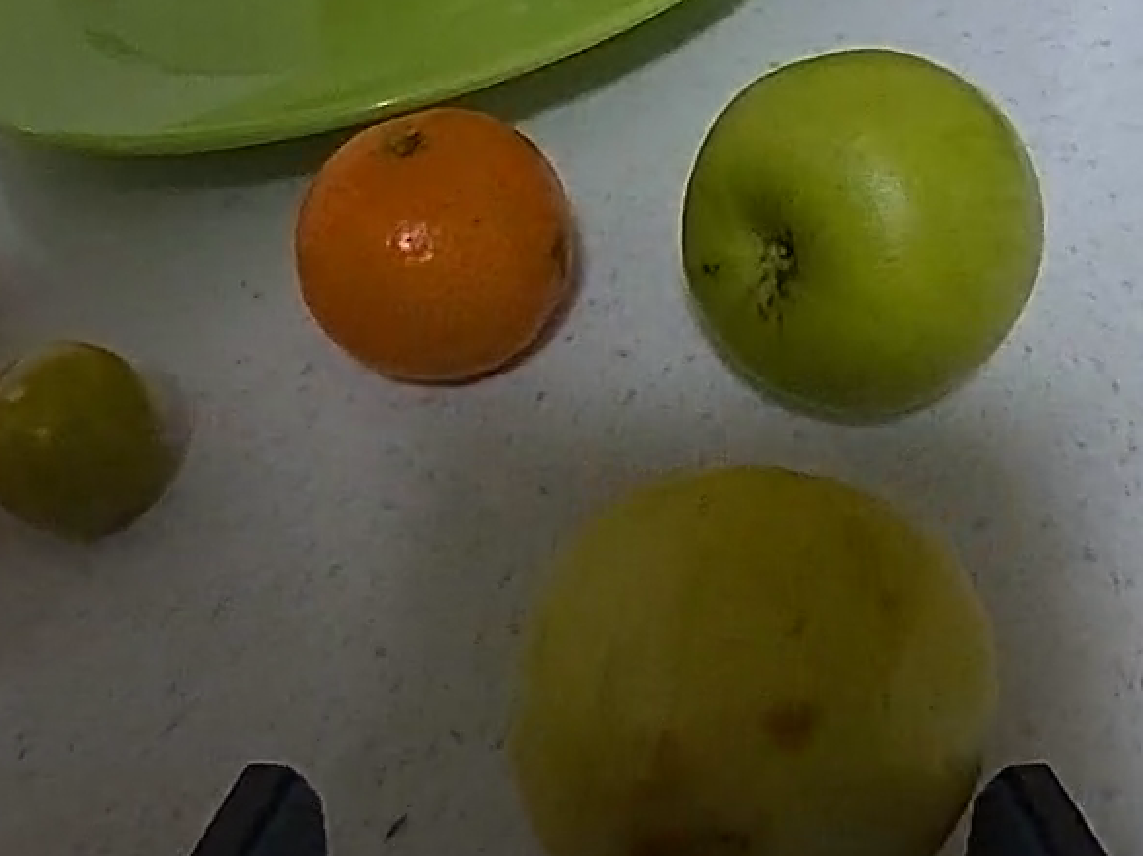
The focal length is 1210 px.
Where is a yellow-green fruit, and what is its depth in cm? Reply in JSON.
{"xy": [752, 660], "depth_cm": 10.1}
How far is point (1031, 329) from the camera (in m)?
0.18
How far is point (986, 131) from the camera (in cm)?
14.5
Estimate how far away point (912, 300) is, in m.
0.14
